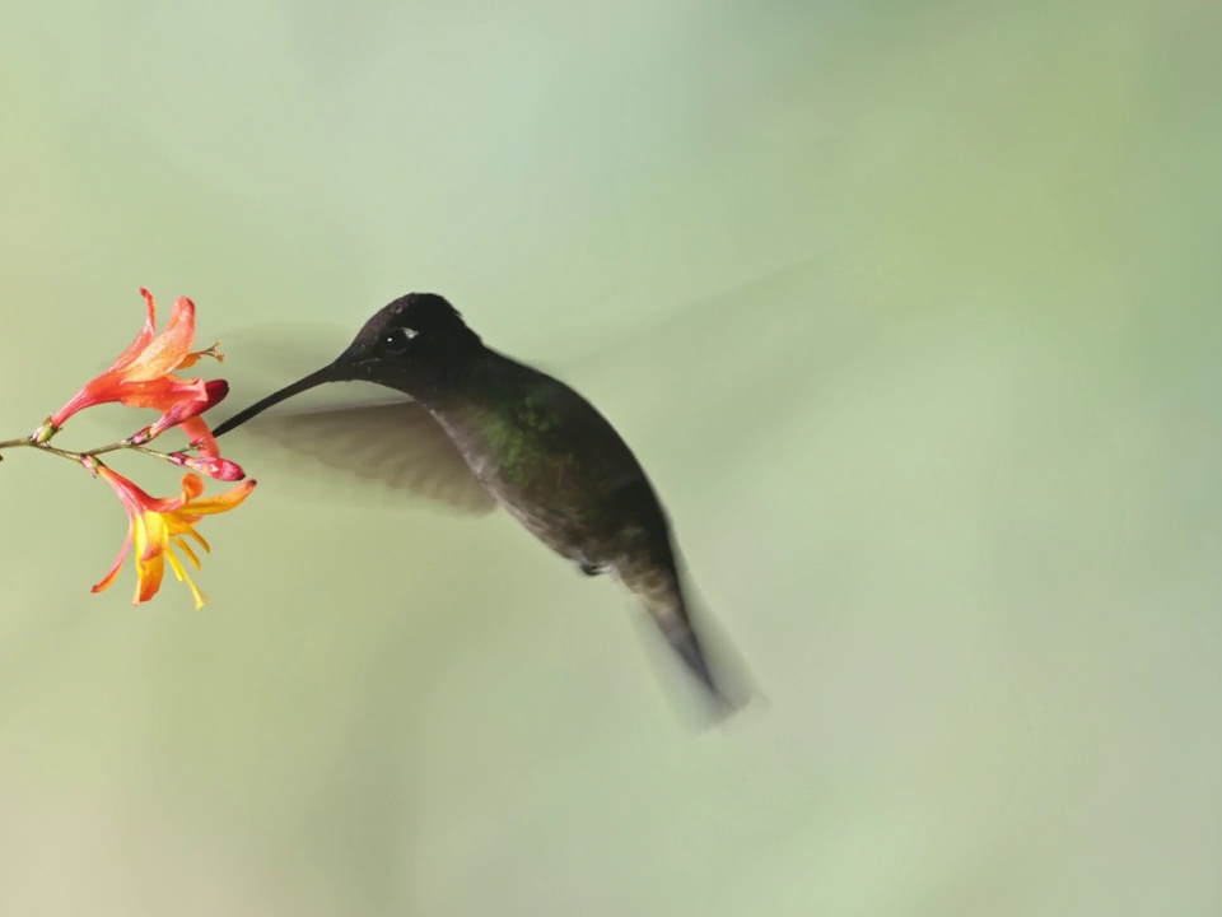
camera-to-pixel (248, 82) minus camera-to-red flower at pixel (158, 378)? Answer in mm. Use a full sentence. Measured from the camera, pixel (248, 82) sits behind the red flower at pixel (158, 378) by 54 mm.
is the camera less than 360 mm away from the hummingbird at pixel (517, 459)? yes
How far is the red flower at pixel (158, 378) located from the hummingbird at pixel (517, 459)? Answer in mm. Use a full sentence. The vector from the red flower at pixel (158, 378) to the hummingbird at pixel (517, 459) has a length of 81 mm.
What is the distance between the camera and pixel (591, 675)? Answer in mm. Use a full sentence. The distance between the lens and pixel (591, 675) is 268 mm.
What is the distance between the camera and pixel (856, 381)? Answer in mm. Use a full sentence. From the lens, pixel (856, 381) is about 263 mm away.
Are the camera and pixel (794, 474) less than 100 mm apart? no
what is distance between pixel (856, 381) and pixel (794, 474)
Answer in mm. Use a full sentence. A string stretched from pixel (856, 381) to pixel (794, 474) would measure 27 mm.
